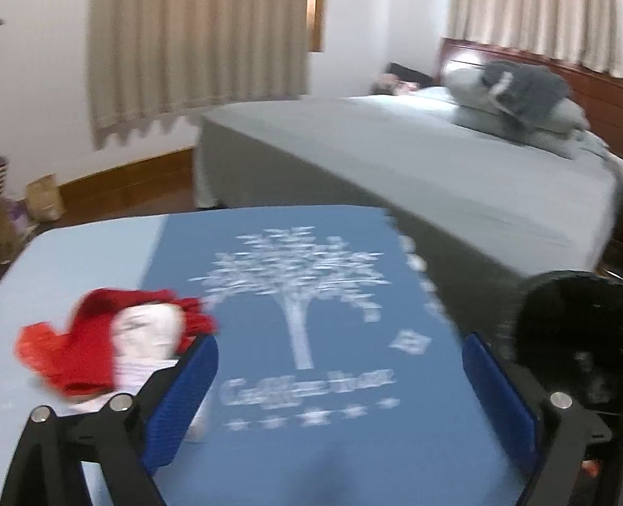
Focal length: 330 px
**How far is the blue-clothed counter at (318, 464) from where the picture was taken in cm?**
The camera sees the blue-clothed counter at (318, 464) at a depth of 18.2 cm.

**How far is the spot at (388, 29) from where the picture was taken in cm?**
The camera sees the spot at (388, 29) at a depth of 243.5 cm.

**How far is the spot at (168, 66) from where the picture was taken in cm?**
The camera sees the spot at (168, 66) at a depth of 157.8 cm.

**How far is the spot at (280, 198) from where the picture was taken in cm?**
The camera sees the spot at (280, 198) at a depth of 107.2 cm.

